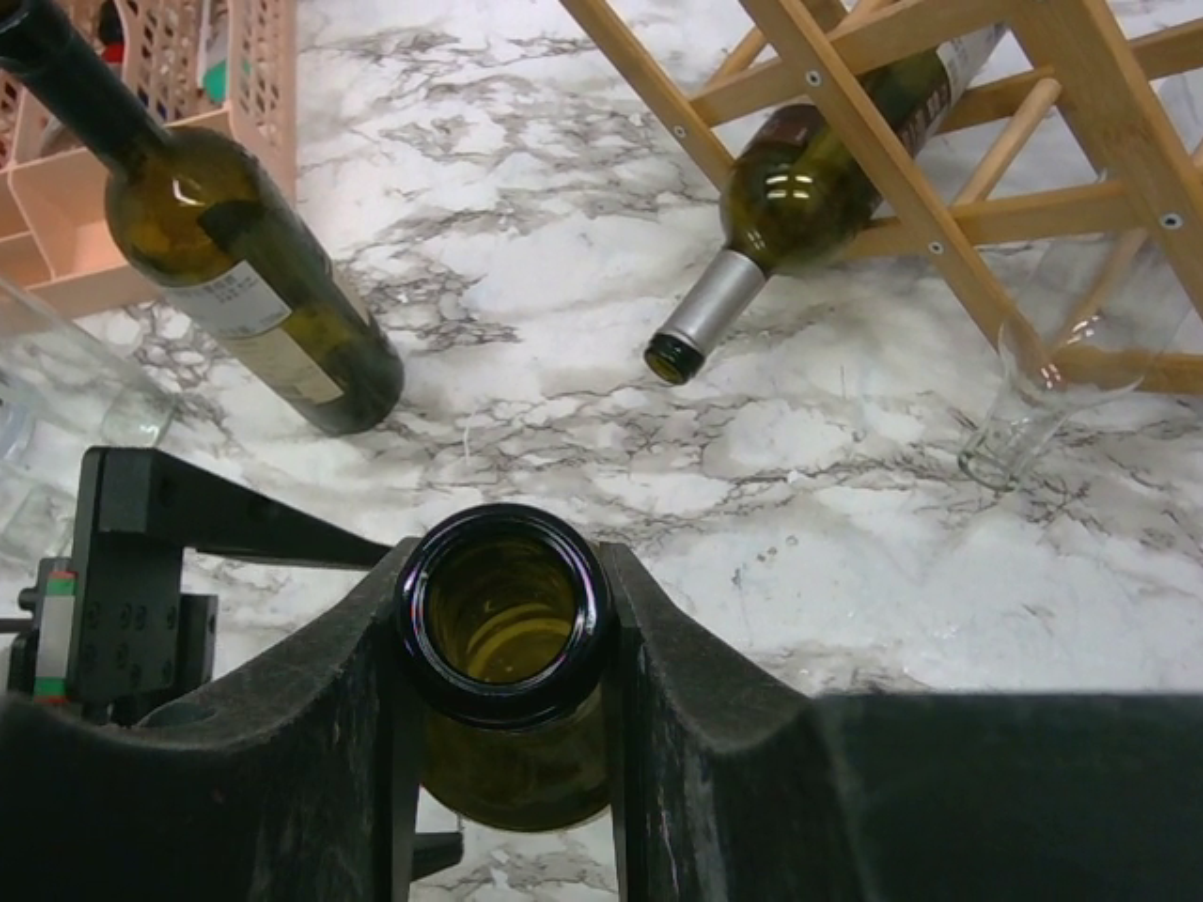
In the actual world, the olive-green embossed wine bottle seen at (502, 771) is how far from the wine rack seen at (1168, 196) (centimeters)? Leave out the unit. 32.1
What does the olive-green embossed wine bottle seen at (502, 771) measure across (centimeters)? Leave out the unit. 2.7
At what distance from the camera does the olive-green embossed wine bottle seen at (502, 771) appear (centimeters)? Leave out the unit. 12.8
